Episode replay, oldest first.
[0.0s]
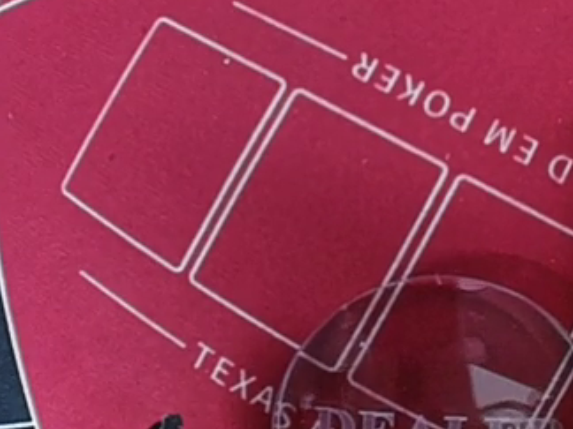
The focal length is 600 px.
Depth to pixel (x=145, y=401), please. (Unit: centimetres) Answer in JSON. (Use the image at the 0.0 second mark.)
{"value_cm": 12.3}
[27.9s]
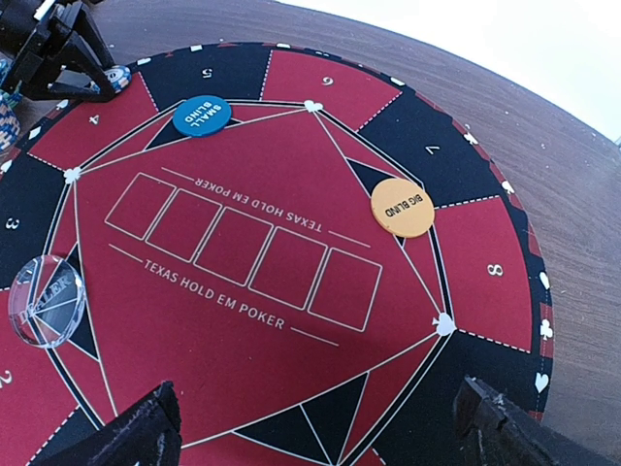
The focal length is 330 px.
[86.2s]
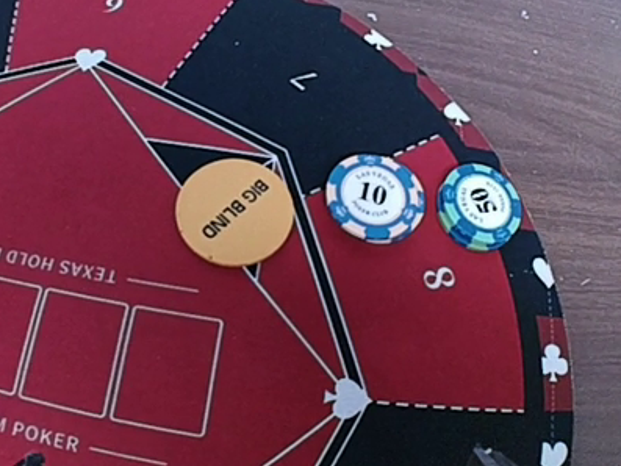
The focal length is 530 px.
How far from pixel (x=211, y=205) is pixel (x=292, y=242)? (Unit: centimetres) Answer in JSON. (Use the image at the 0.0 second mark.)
{"value_cm": 1.9}
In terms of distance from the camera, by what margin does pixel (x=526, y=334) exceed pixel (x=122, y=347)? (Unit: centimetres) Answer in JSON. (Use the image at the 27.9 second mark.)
{"value_cm": 3.8}
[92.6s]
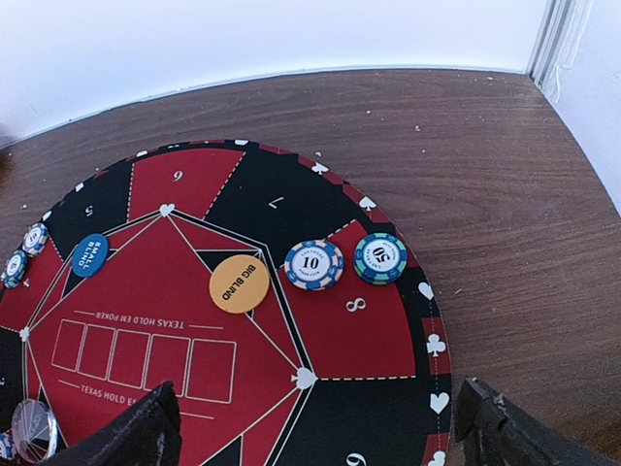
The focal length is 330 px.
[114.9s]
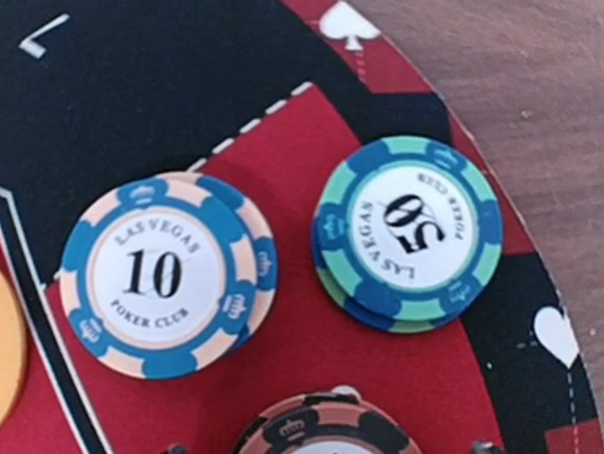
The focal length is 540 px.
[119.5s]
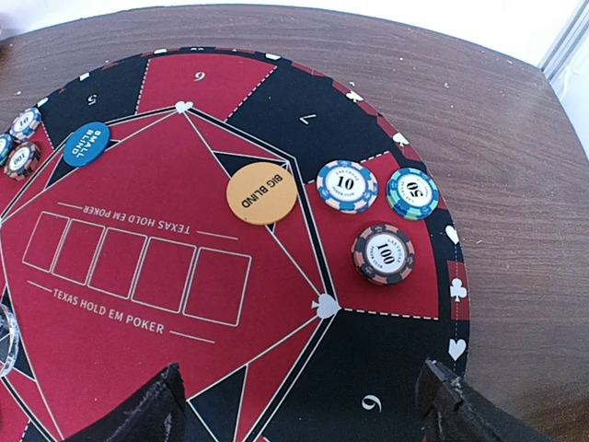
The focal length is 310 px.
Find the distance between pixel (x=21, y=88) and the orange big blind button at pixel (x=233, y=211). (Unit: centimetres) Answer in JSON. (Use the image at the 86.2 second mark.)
{"value_cm": 13.0}
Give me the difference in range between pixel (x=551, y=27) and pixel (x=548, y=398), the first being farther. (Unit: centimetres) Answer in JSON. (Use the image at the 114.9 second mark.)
{"value_cm": 2.6}
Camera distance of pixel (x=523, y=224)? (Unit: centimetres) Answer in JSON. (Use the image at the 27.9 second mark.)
{"value_cm": 24.5}
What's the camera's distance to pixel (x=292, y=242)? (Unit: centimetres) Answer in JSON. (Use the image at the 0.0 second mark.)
{"value_cm": 11.8}
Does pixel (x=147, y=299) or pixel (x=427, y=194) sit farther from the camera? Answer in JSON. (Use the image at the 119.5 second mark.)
{"value": "pixel (x=427, y=194)"}
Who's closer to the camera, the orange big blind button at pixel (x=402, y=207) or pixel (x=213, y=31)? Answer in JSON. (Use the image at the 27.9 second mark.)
{"value": "orange big blind button at pixel (x=402, y=207)"}
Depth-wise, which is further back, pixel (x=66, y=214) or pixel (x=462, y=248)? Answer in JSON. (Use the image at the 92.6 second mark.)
{"value": "pixel (x=66, y=214)"}
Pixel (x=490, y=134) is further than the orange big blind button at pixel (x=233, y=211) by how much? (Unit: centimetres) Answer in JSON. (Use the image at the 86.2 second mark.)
{"value_cm": 4.8}
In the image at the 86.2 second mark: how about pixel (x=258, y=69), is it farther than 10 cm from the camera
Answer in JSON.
{"value": true}
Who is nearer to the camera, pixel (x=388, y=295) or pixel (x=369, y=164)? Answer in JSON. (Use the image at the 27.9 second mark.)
{"value": "pixel (x=388, y=295)"}
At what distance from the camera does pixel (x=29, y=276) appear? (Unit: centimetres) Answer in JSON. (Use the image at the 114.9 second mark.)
{"value_cm": 10.9}
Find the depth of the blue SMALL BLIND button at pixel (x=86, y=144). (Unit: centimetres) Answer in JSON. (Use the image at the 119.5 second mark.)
{"value_cm": 22.4}
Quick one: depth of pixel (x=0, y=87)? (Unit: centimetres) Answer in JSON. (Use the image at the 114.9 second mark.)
{"value_cm": 11.9}
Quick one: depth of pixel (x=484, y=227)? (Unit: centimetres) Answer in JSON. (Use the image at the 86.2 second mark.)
{"value_cm": 22.7}
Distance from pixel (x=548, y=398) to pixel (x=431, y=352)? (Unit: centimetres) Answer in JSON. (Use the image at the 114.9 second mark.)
{"value_cm": 3.0}
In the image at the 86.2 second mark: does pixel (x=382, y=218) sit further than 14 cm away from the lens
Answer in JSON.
{"value": true}
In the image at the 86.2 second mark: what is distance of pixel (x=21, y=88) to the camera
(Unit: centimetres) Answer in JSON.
{"value_cm": 23.1}
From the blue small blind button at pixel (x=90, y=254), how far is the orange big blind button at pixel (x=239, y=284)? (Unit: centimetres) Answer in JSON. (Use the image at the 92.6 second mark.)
{"value_cm": 16.8}
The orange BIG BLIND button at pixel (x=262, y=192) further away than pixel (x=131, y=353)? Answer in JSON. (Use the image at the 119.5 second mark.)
{"value": true}
